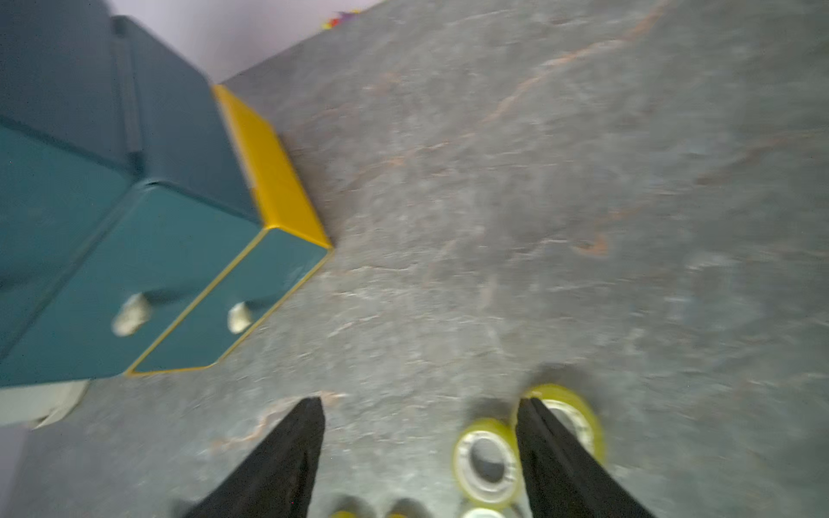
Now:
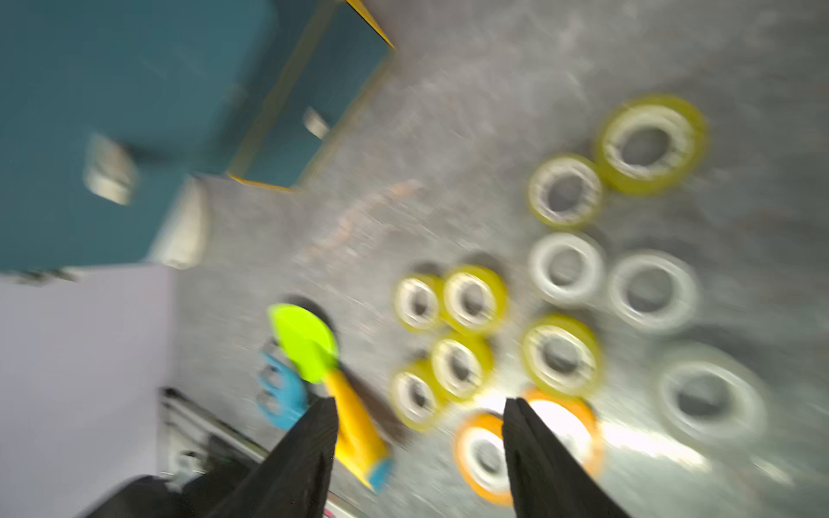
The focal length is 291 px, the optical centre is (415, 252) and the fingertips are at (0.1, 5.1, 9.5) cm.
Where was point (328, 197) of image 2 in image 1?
[249, 384]
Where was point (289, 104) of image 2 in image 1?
[205, 302]
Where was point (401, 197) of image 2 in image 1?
[327, 408]
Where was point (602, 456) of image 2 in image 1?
out of view
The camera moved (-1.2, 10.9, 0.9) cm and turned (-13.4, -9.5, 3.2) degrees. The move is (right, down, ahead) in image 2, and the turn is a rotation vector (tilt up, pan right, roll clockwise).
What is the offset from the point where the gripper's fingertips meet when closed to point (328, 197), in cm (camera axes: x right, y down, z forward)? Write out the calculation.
Same point in image 1: (249, 384)
Lens distortion: small, but non-square pixels can throw off triangulation
Depth: about 30.9 cm
Right of the camera: about -9.2 cm
Down from the camera: about -5.5 cm
Offset = (right, down, depth) - fingertips = (-9.2, -5.5, 30.9) - (0.1, 5.1, 9.5) = (-9.3, -10.6, 21.4) cm
Between the fingers? no
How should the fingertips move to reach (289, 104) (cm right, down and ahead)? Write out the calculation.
Same point in image 1: (205, 302)
Lens distortion: small, but non-square pixels can throw off triangulation
Depth: about 25.4 cm
Right of the camera: about -11.0 cm
Down from the camera: about -12.0 cm
Offset = (right, down, depth) - fingertips = (-11.0, -12.0, 25.4) - (0.1, 5.1, 9.5) = (-11.1, -17.1, 15.9) cm
Between the fingers? no
